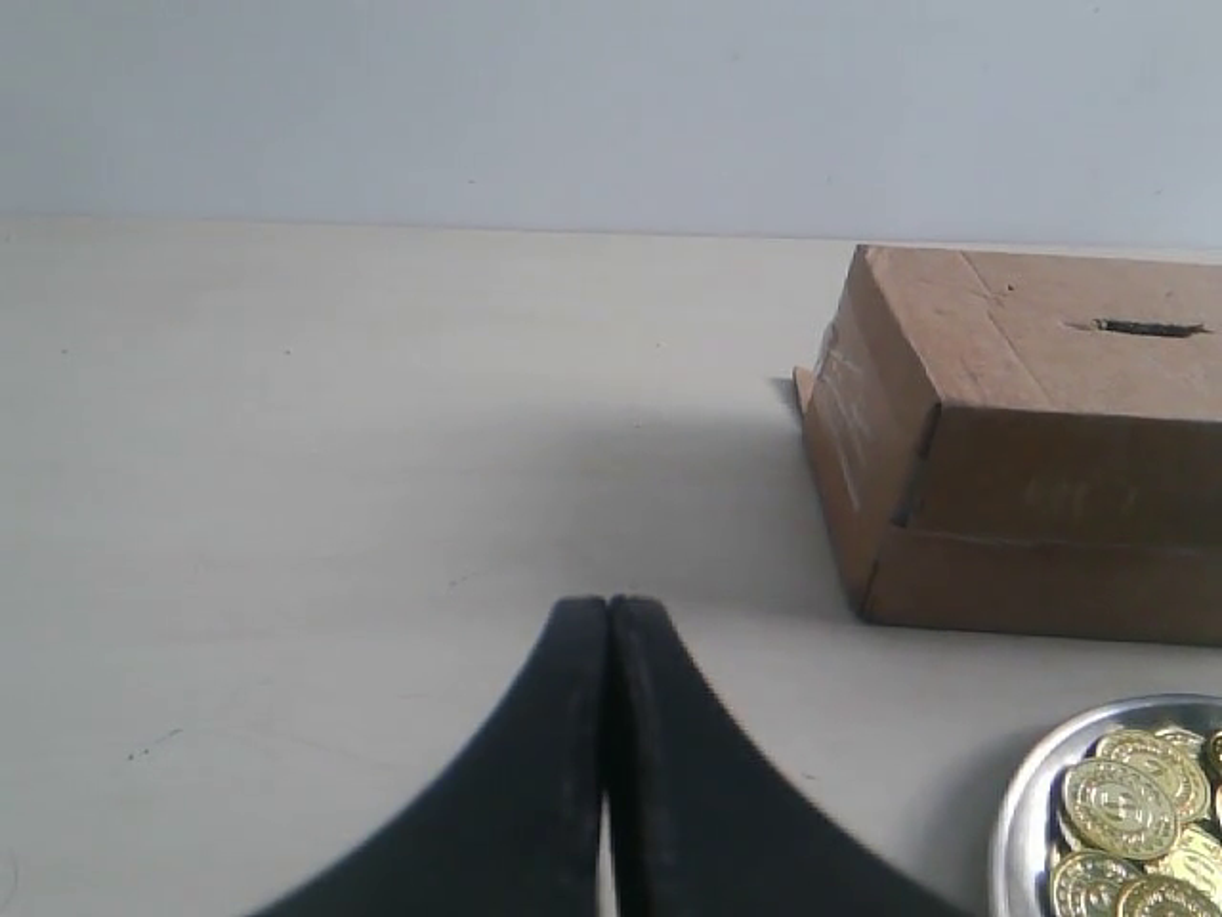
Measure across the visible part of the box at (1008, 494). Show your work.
Real span ≈ 16.3 cm
Endpoints: (1001, 630), (1022, 254)
Span in pixels = √((1022 - 1001)² + (630 - 254)²) = 377 px
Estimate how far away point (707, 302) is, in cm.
59.6
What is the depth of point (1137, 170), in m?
0.684
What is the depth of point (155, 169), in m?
0.631
